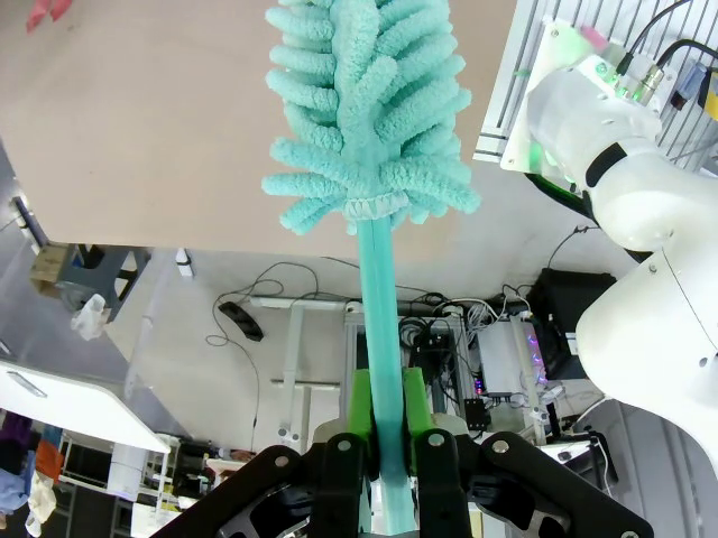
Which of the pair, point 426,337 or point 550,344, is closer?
point 550,344

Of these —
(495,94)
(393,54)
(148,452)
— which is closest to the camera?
(393,54)

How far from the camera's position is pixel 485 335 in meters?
2.026

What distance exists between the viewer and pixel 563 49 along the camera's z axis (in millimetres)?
428

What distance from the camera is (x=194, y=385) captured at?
2917 mm

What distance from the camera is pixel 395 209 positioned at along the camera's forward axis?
0.354 feet

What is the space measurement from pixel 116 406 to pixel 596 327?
125.6cm

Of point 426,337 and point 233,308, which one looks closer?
point 426,337

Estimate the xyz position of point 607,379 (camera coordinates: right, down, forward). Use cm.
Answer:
(21.7, 9.2, 30.8)

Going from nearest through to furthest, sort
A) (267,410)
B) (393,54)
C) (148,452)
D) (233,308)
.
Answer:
1. (393,54)
2. (233,308)
3. (267,410)
4. (148,452)

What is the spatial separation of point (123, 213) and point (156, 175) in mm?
90

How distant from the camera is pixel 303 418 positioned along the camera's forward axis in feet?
8.867

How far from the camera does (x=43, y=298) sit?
199.1 cm

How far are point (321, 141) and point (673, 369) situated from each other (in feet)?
1.083

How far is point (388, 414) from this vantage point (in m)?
0.117

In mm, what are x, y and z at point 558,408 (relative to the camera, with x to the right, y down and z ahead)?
(1837, 1249, 3394)

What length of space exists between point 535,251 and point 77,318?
2.001 m

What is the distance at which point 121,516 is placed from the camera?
4.830 m

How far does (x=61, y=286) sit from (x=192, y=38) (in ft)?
4.934

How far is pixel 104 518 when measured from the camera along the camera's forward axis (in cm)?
471.3

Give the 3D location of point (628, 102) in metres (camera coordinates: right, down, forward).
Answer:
(0.327, -0.213, 0.393)

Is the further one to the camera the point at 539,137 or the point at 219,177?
the point at 539,137

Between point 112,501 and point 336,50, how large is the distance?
7.268 m
